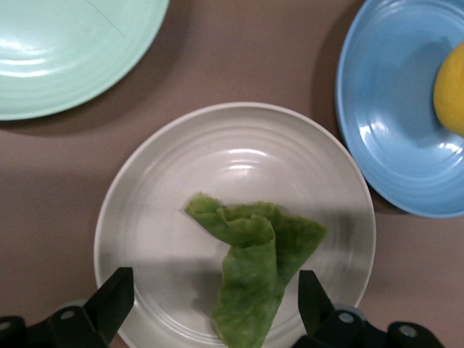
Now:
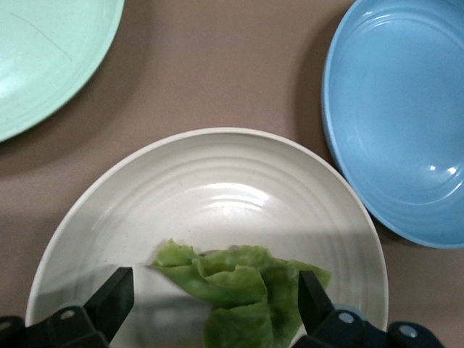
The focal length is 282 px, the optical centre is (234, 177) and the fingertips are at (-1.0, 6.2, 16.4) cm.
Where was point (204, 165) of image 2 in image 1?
[229, 133]
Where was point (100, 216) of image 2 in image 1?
[145, 170]
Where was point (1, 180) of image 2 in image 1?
[69, 136]
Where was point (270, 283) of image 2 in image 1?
[278, 231]
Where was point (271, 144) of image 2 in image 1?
[288, 118]
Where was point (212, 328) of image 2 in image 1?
[229, 262]
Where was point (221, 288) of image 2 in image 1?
[239, 232]
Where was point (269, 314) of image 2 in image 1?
[275, 254]
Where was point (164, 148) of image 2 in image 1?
[199, 117]
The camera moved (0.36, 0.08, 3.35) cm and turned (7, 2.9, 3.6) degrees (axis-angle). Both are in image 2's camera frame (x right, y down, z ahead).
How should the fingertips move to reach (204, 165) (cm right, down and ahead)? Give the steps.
Match in image 1: (229, 133)
Lens distortion: small
Without the rotation = (229, 133) rotated by (-7, -2.9, -3.6) degrees = (213, 169)
Parallax in x = 213 − 204 = 9 px, too small to triangulate
Depth ≈ 16.8 cm
Right of the camera = (x − centre x) × depth ÷ focal length = (204 − 234) × 16.8 ÷ 282 = -1.8 cm
Down from the camera = (y − centre y) × depth ÷ focal length = (165 − 177) × 16.8 ÷ 282 = -0.7 cm
Offset = (right, down, depth) − fingertips = (-1.8, -0.7, 16.8) − (-1.0, 6.2, 16.4) = (-0.8, -6.9, 0.4) cm
Between the fingers? no
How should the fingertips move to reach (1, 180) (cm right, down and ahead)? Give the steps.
Match in image 1: (69, 136)
Lens distortion: small
Without the rotation = (69, 136) rotated by (-7, -2.9, -3.6) degrees = (49, 181)
Parallax in x = 49 − 1 = 48 px
Pixels from centre = 49 − 234 = -185 px
Depth = (focal length × move right − pixels from centre × move ahead) ÷ parallax = (282 × 0.36 − (-185) × 3.35) ÷ 48 = (101.52 − (-619.75)) ÷ 48 = 721.27 ÷ 48 = 15.0 cm
Right of the camera = (x − centre x) × depth ÷ focal length = (1 − 234) × 15.0 ÷ 282 = -12.4 cm
Down from the camera = (y − centre y) × depth ÷ focal length = (180 − 177) × 15.0 ÷ 282 = 0.2 cm
Offset = (right, down, depth) − fingertips = (-12.4, 0.2, 15.0) − (-1.0, 6.2, 16.4) = (-11.4, -6.0, -1.4) cm
Between the fingers? no
